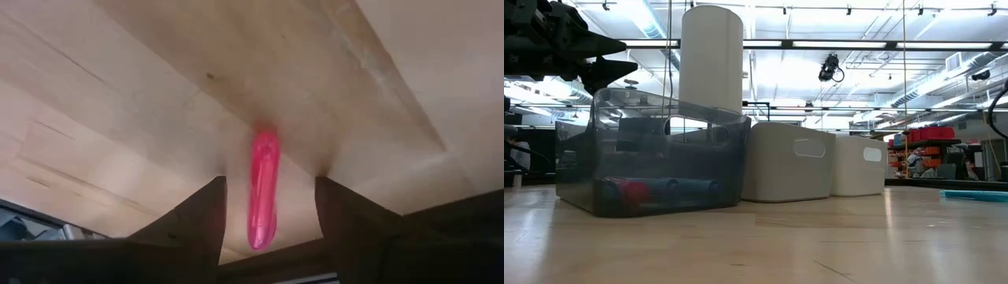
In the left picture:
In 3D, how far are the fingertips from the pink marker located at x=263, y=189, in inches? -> Approximately 0.4 in
